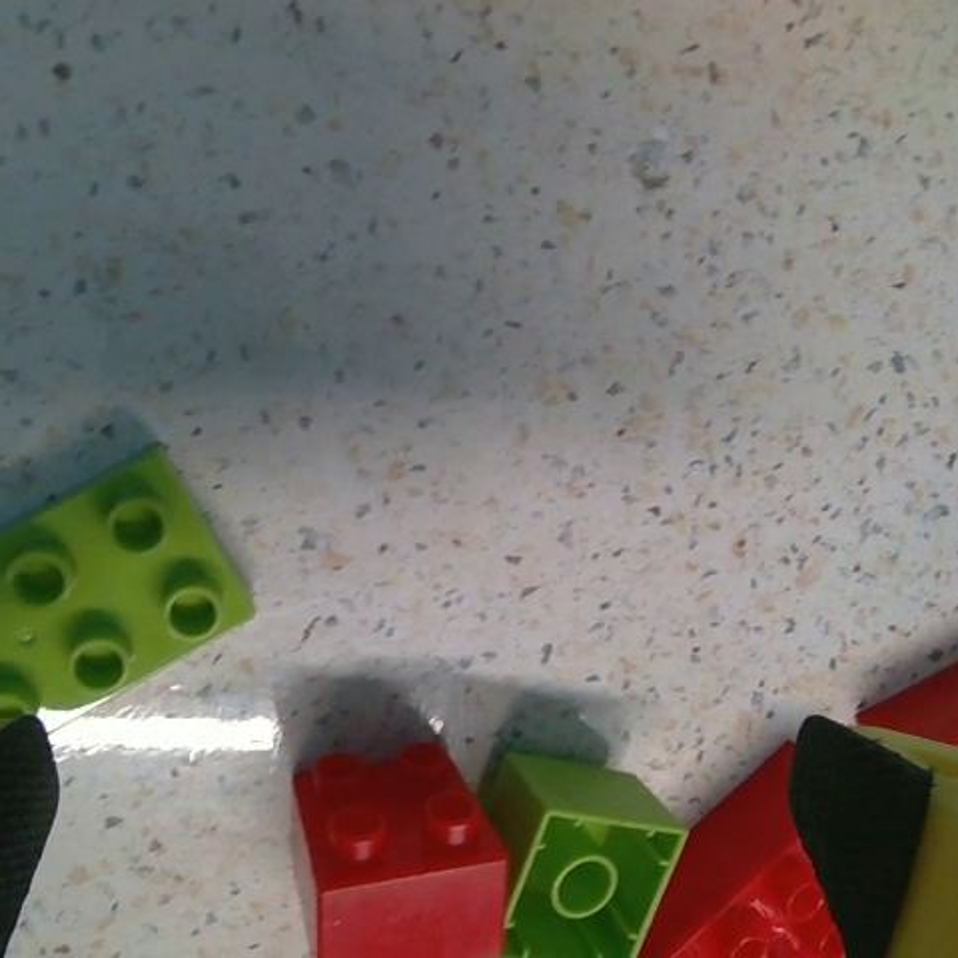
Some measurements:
Horizontally in the photo, is the path from the green plate at (14, 609) to the small green brick at (583, 879) to the right or to the left?
Answer: right
Image-space vertical direction of the small green brick at (583, 879) relative to the green plate at (14, 609): up or down?
Answer: down
Would going 60mm forward take the gripper's fingertips beyond the green plate at (14, 609)?
Answer: yes
